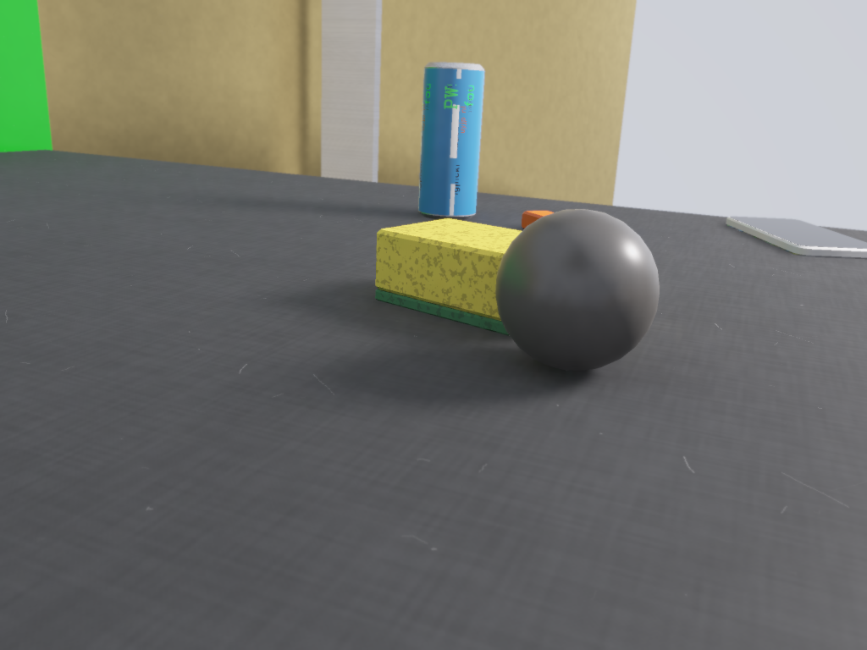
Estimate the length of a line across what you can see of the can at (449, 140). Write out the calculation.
Real size ≈ 5.1 cm
Endpoints: (421, 140), (479, 142)
Size in pixels = √((479 − 421)² + (142 − 140)²) = 58 px
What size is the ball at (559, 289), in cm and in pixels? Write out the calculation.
Real size ≈ 6.4 cm
Endpoints: (495, 289), (659, 289)
Size in pixels = 659 − 495 = 164 px
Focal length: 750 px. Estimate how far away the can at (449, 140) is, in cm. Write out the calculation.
Depth = focal length × real size / size in pixels = 750 × 5.1 / 58 = 65.9 cm
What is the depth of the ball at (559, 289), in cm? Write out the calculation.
Depth = focal length × real size / size in pixels = 750 × 6.4 / 164 = 29.3 cm
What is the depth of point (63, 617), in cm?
15.8
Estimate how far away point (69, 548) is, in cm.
18.1
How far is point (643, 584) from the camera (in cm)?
17.8
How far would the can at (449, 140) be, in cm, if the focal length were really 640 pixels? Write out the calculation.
Depth = focal length × real size / size in pixels = 640 × 5.1 / 58 = 56.3 cm
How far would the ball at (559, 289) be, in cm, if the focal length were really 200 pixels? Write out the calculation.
Depth = focal length × real size / size in pixels = 200 × 6.4 / 164 = 7.8 cm
